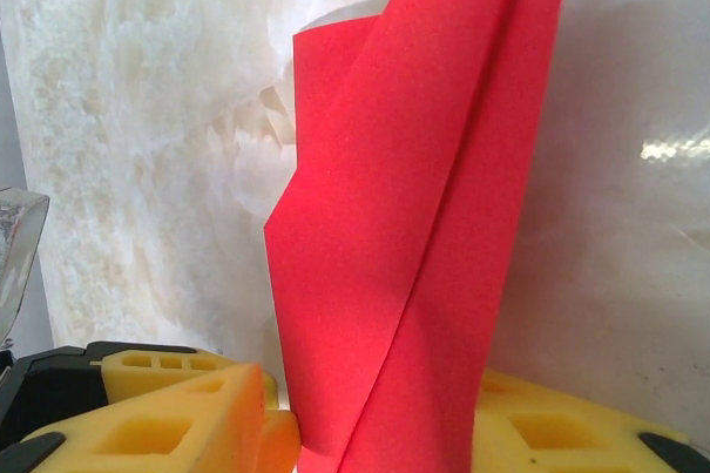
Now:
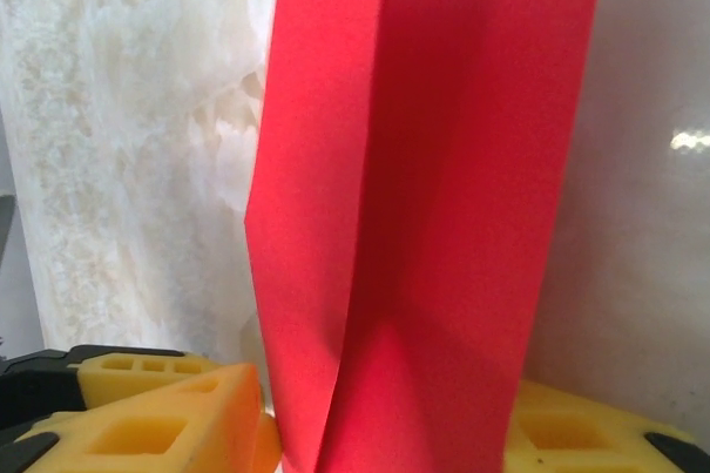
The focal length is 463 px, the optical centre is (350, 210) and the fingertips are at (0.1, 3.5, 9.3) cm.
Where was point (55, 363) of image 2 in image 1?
[76, 360]
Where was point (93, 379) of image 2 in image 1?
[115, 376]
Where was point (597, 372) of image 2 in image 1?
[581, 354]
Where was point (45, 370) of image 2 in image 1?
[67, 367]
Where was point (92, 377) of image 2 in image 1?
[114, 374]
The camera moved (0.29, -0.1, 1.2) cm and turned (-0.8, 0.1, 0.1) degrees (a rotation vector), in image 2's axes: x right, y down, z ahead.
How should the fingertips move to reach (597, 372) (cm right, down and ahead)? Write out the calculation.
Match in image 1: (581, 354)
Lens distortion: small
Without the rotation = (581, 354) rotated by (0.8, -0.1, -0.1) degrees = (579, 346)
Parallax in y = 346 - 372 = -26 px
Pixels from centre = 346 - 210 = 136 px
Depth = (focal length × move down - pixels from centre × move ahead) / parallax = (463 × (-0.1) - 136 × 1.2) / (-26) = (-46.3 - 163.2) / (-26) = -209.5 / (-26) = 8.1 cm
Right of the camera = (x - centre x) × depth / focal length = (597 - 350) × 8.1 / 463 = 4.3 cm
Down from the camera = (y - centre y) × depth / focal length = (372 - 210) × 8.1 / 463 = 2.8 cm
From the fingertips = (right, down, depth) - fingertips = (4.3, 2.8, 8.1) - (0.1, 3.5, 9.3) = (4.2, -0.7, -1.2) cm
Between the fingers? maybe
